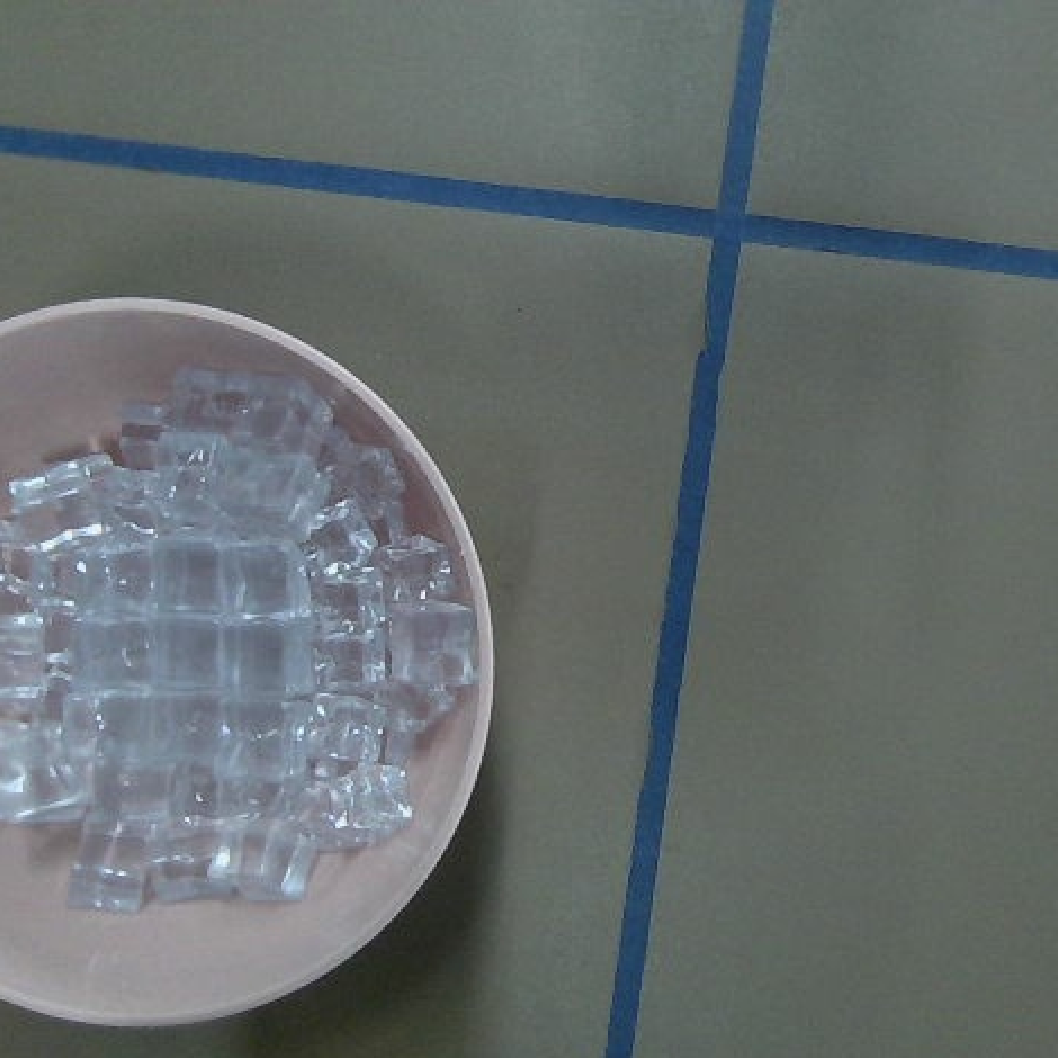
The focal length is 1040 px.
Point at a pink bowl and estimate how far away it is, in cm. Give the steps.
Location: (30, 392)
Edge pixels: (190, 305), (190, 1020)
Span in the image = 1020 - 305 = 715 px
Actual span ≈ 19.7 cm
Depth = focal length * actual span / span in the image = 1040 * 19.7 / 715 = 28.7 cm
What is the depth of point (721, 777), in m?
0.379
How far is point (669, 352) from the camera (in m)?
0.377
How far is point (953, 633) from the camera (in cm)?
37.6
